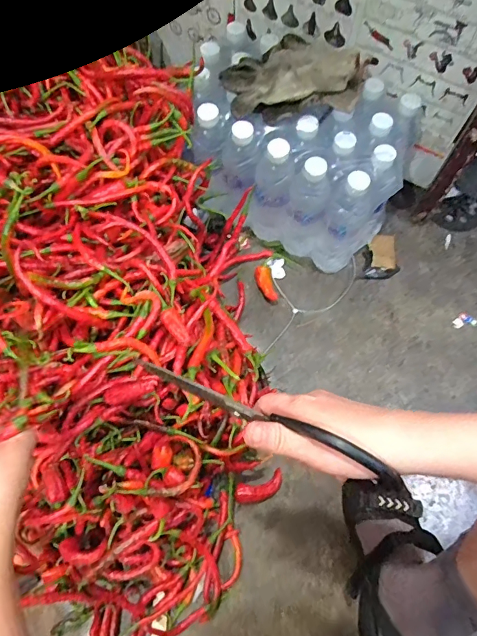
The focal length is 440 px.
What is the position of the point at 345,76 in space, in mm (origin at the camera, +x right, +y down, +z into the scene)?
(148, -333, 608)

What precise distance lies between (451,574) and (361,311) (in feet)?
1.303

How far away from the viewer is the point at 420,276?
79.6cm

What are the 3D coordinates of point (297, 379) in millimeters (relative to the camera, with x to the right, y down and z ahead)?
(95, 101, 716)

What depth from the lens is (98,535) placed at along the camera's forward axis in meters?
0.589

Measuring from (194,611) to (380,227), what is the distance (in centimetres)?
66.4

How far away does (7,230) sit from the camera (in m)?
0.517

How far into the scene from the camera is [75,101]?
613mm

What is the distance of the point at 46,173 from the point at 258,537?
597mm

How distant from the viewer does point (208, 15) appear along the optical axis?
76.0 centimetres

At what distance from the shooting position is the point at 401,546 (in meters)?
0.535

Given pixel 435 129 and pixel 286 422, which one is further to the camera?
pixel 435 129

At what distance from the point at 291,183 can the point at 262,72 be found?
0.515ft

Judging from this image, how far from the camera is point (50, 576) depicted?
58.7 centimetres

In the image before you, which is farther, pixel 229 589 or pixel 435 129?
pixel 435 129

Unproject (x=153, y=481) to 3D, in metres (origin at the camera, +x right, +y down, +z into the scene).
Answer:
(-0.104, 0.200, 0.539)

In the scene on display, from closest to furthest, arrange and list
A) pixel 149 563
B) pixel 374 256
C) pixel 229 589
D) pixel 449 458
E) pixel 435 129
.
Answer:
pixel 449 458
pixel 149 563
pixel 229 589
pixel 435 129
pixel 374 256

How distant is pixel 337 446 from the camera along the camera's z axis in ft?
0.957

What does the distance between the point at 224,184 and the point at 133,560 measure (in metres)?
0.557

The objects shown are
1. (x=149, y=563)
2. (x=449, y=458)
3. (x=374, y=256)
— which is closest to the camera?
(x=449, y=458)

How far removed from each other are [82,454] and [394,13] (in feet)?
2.280

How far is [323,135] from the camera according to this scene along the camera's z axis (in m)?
0.688

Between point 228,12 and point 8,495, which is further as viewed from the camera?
point 228,12
